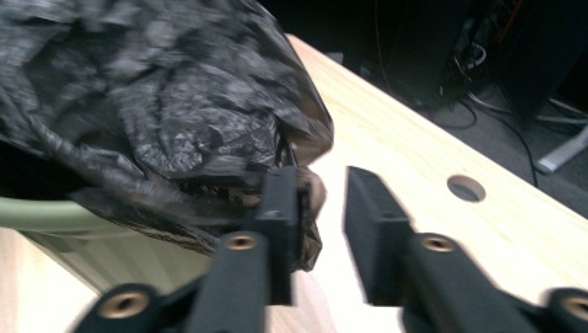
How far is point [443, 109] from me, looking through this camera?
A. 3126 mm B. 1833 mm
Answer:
B
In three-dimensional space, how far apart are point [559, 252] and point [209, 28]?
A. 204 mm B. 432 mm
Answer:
B
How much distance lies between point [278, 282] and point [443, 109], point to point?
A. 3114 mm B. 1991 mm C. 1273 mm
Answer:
B
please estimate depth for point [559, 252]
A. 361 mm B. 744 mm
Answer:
A
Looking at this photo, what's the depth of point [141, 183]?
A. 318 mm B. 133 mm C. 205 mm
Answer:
B
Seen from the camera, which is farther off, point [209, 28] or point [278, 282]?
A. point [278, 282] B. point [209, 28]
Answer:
B
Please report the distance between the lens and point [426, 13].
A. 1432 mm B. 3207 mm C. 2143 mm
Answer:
A
